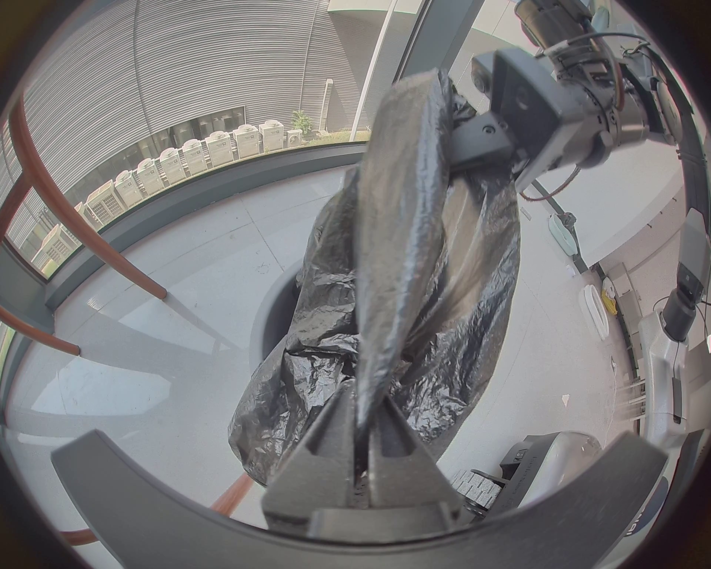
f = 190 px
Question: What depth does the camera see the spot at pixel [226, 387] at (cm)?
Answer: Roughly 29.5 centimeters.

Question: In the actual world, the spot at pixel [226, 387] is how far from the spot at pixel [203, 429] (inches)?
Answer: Roughly 3.9 inches.

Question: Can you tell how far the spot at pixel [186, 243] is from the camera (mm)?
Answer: Roughly 395 millimeters.

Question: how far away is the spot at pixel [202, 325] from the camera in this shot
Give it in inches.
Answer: Roughly 13.0 inches.

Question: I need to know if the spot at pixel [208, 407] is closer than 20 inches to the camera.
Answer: Yes.

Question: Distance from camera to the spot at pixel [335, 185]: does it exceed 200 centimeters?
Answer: No.

